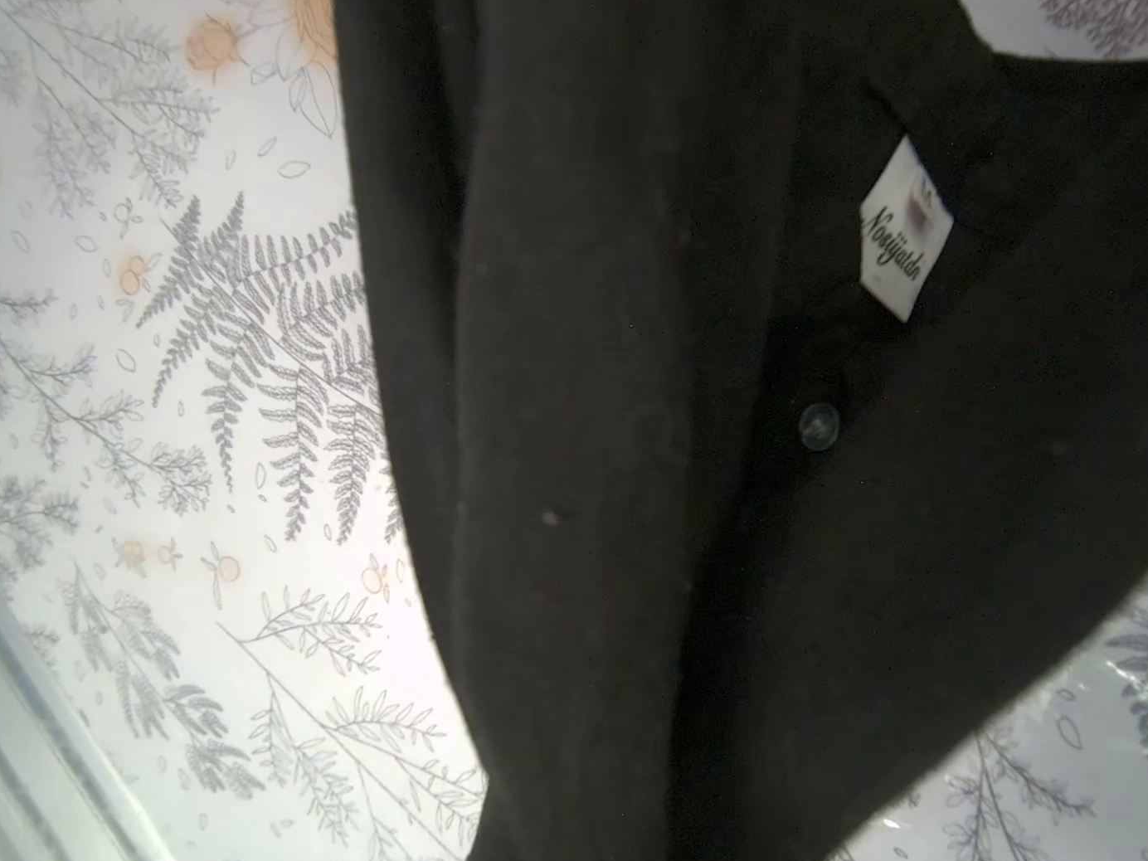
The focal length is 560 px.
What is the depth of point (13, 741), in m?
0.217
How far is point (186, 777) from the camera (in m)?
0.202
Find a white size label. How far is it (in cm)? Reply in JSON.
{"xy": [914, 255], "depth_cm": 14.6}
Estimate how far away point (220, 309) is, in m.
0.198
